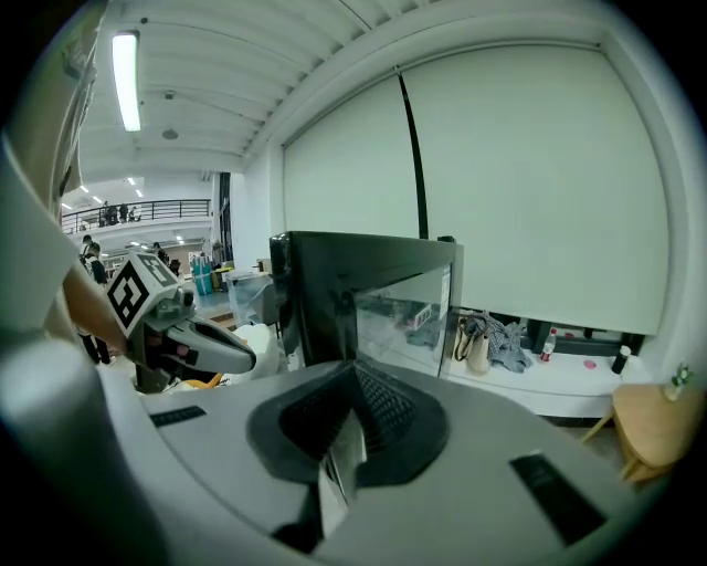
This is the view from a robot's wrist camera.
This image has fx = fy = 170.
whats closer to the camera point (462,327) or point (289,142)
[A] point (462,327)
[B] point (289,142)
A

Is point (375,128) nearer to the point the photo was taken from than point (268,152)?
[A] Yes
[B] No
A

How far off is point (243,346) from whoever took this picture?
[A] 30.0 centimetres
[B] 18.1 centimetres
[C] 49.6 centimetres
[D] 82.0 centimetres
B

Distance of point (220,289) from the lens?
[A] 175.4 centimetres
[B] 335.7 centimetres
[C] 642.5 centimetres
B

